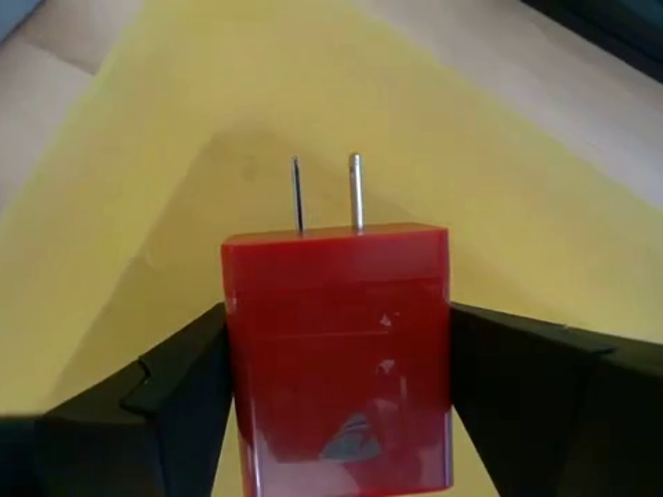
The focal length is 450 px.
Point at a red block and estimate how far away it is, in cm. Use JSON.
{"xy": [337, 332], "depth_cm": 9.1}
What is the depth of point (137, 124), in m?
0.14
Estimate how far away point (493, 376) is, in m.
0.08
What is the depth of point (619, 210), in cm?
16.4
